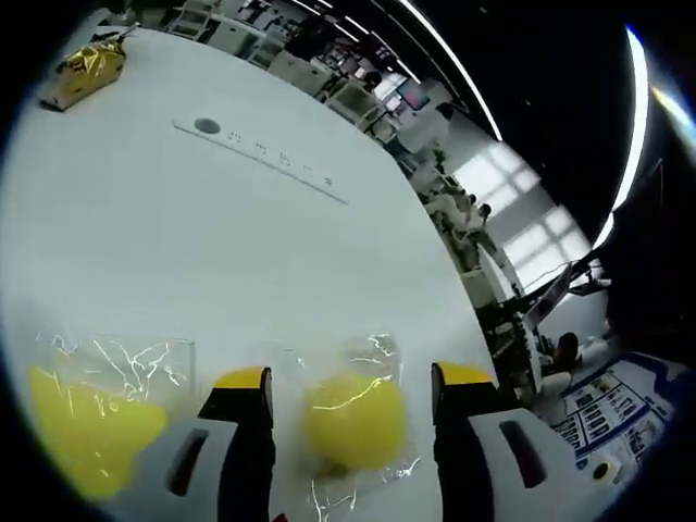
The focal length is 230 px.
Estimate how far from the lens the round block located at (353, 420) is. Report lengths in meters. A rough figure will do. Approximately 0.13 m.
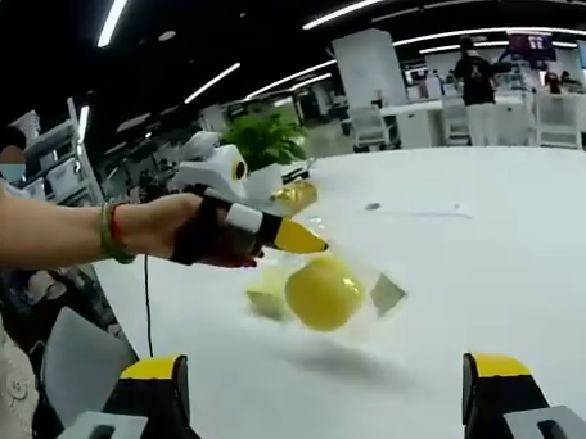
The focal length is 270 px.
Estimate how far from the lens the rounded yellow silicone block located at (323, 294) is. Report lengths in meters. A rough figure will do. Approximately 0.25 m.
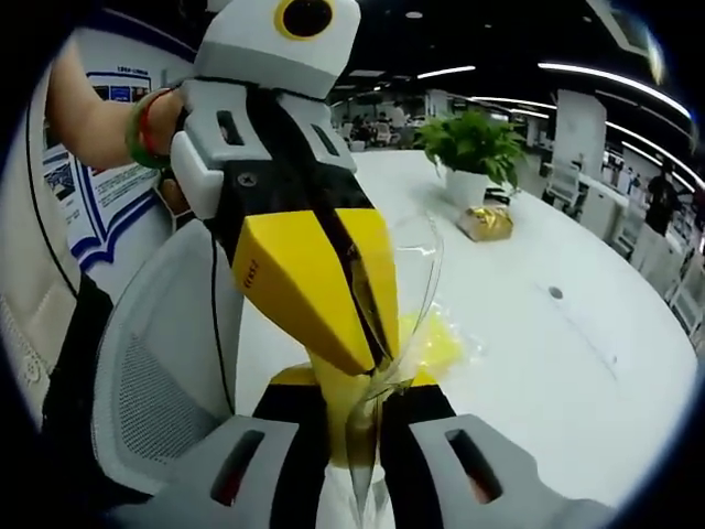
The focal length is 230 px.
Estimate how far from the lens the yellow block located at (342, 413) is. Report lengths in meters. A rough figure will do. Approximately 0.07 m.
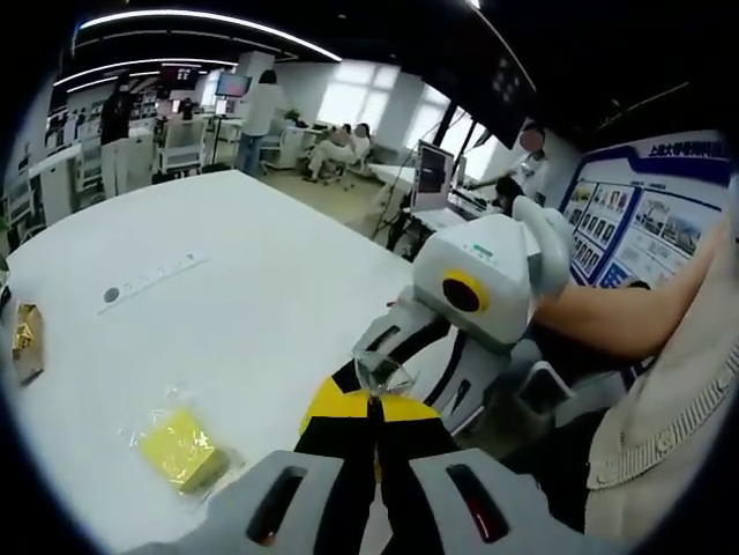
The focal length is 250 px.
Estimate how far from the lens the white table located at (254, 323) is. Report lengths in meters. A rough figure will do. Approximately 0.37 m.
